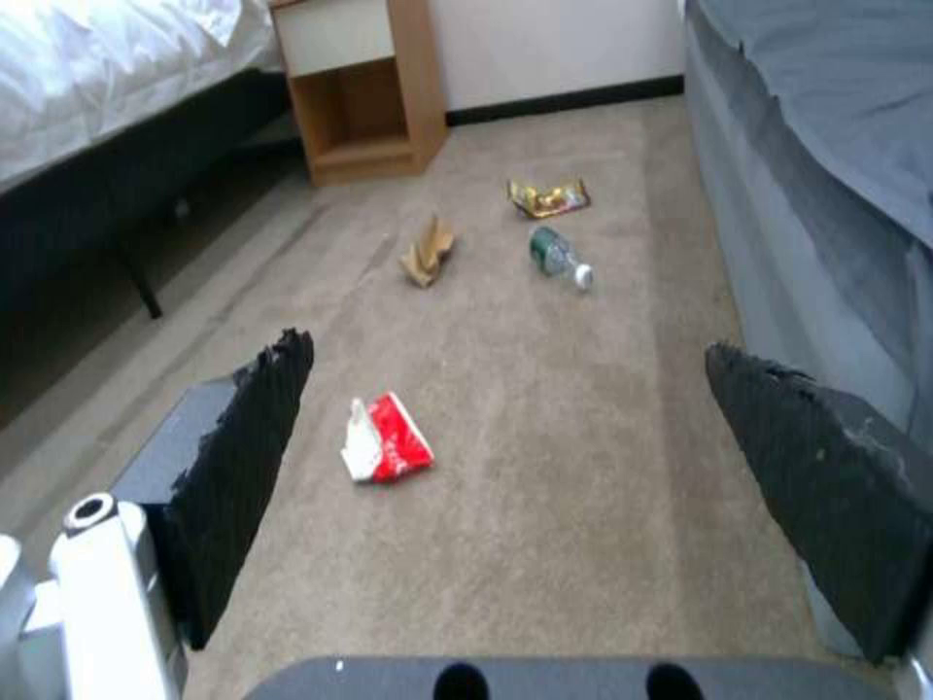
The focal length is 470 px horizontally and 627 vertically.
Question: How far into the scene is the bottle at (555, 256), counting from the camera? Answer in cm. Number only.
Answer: 92

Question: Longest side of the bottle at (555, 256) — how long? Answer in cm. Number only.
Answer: 15

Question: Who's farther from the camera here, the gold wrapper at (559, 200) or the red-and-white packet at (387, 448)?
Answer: gold wrapper

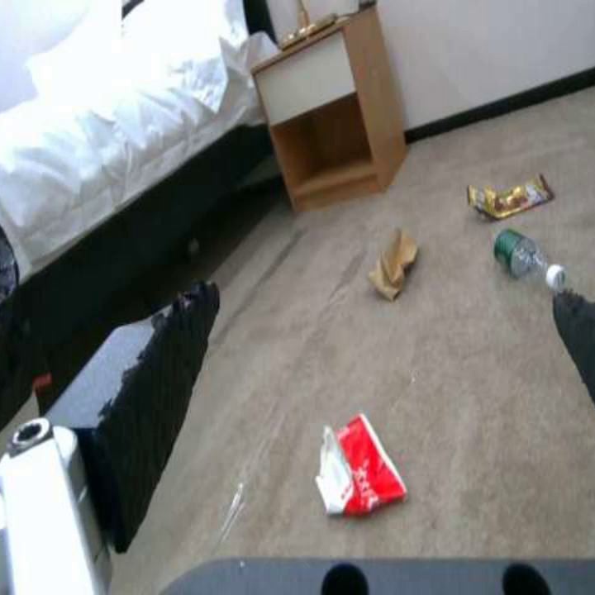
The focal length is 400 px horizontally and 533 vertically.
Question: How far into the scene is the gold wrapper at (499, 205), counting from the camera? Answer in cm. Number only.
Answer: 101

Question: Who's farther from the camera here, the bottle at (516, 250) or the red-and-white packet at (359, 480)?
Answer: bottle

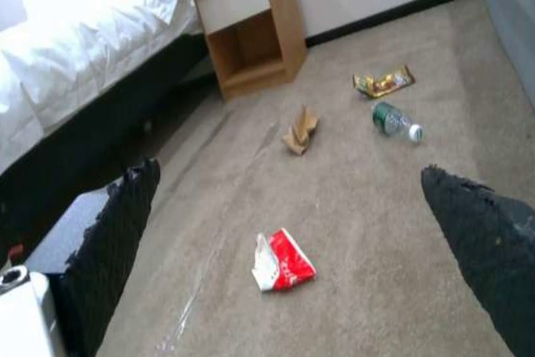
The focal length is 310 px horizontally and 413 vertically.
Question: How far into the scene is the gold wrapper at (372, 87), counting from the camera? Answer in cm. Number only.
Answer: 110

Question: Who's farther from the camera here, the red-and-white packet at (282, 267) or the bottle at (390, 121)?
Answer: bottle

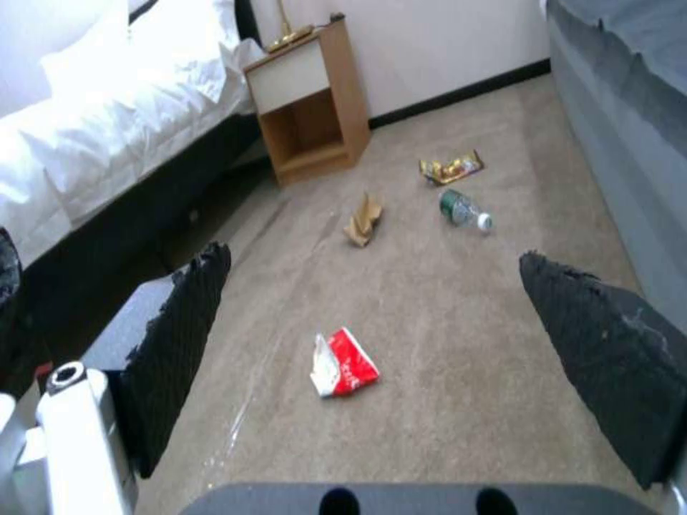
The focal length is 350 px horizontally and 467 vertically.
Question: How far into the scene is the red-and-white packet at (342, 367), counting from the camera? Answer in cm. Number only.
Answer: 68

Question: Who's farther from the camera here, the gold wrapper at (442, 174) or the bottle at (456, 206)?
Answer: gold wrapper

